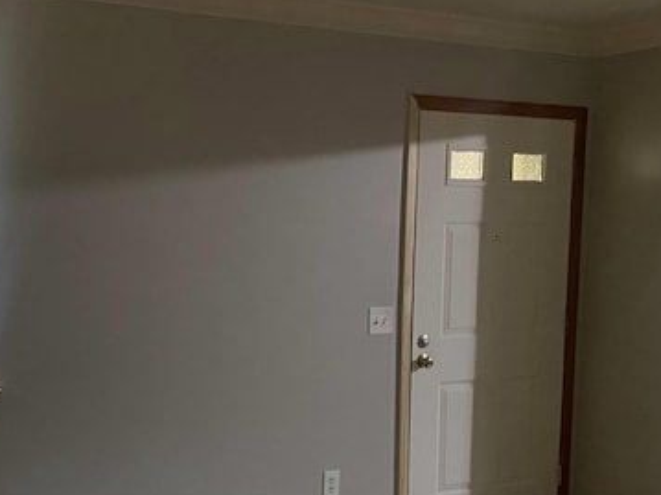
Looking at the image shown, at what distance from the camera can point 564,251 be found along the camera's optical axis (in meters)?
4.32

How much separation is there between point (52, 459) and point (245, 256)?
3.58ft

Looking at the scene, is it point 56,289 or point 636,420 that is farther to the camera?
point 636,420

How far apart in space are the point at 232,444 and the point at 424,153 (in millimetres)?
1517

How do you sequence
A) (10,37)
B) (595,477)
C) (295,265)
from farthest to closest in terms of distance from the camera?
1. (595,477)
2. (295,265)
3. (10,37)

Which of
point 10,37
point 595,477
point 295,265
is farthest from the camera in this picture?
point 595,477

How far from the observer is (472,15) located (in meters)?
3.83

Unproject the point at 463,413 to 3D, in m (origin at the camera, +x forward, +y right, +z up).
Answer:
(4.07, 0.62, -0.78)

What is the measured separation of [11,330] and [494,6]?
231cm

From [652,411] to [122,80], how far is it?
2.75 m

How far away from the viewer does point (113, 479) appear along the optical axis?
3208 millimetres

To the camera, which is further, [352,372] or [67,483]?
[352,372]

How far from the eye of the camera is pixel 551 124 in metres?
4.22

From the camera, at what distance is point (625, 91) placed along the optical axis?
420cm

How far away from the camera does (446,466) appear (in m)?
4.03

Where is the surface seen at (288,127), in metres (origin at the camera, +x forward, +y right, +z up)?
(3.55, -0.18, 0.49)

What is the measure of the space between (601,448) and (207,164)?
93.9 inches

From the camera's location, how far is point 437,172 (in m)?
3.92

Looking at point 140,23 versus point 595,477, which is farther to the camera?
point 595,477

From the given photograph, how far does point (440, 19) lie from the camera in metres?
3.81

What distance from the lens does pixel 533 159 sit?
4192 millimetres

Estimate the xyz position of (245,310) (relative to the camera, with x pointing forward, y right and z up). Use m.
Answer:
(3.47, -0.35, -0.25)

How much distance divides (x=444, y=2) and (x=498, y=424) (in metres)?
1.95
